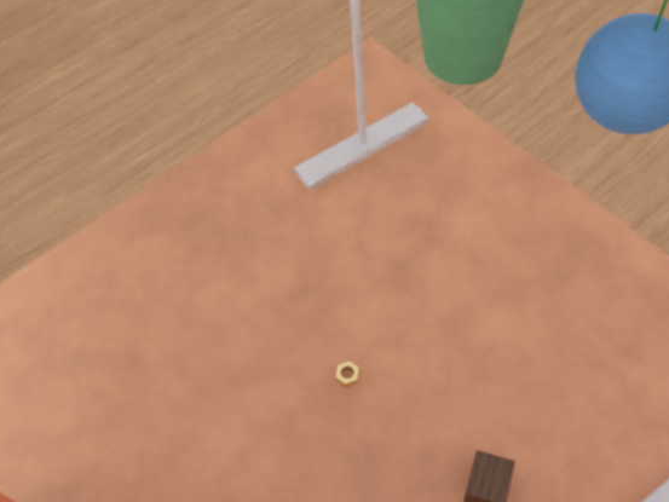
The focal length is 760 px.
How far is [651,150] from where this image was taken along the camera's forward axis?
1661mm

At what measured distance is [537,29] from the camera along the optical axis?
1889 millimetres

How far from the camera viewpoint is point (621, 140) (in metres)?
1.681

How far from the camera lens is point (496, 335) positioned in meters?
0.710

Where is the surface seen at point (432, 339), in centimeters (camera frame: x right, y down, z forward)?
(9.3, 8.3, 71.3)

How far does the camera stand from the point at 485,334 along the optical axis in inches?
28.02

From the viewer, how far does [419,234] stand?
0.778 meters

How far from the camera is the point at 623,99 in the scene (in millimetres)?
399

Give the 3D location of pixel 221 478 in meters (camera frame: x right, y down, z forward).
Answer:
(-0.096, 0.195, 0.657)

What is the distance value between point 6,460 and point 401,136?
50.0 cm

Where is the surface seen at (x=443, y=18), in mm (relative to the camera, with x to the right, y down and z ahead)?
(63, -134, 437)

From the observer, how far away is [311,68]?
1862mm

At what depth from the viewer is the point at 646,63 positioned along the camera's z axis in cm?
38.9

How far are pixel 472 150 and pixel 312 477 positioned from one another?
39.3 cm
